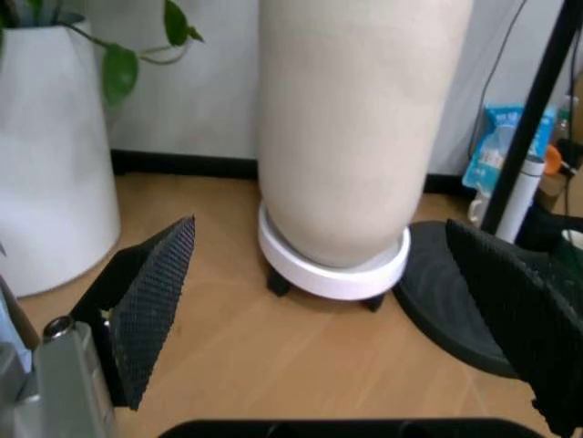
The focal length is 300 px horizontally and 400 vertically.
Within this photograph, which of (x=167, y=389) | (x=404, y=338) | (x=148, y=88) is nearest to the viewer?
(x=167, y=389)

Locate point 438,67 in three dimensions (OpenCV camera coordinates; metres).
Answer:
(0.251, -0.195, 0.494)

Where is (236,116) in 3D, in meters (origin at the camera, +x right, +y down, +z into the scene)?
(-0.193, -0.280, 1.046)

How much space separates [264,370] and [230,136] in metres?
0.687

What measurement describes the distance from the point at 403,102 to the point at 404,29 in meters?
0.085

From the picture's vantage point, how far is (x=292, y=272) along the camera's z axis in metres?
0.655

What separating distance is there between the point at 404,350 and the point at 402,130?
36.7 centimetres

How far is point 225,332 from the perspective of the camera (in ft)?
2.116

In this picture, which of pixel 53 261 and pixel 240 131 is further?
pixel 240 131

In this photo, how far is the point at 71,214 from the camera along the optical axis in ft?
2.202

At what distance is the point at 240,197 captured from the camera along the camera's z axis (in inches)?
40.10

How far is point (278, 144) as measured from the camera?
57.0 centimetres

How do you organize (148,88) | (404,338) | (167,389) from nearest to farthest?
(167,389) < (404,338) < (148,88)

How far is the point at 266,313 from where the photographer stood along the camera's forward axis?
69.0 centimetres

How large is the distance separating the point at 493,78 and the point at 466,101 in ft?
0.311

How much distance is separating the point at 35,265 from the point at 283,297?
57.2 cm

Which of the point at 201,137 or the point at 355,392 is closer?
the point at 355,392

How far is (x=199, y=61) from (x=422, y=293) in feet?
2.818

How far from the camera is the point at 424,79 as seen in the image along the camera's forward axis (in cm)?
48.6

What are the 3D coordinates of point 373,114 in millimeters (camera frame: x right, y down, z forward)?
(139, -132, 486)

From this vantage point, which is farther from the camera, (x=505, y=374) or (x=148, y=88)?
(x=148, y=88)

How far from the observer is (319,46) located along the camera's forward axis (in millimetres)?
463

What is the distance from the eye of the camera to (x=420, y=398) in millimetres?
575
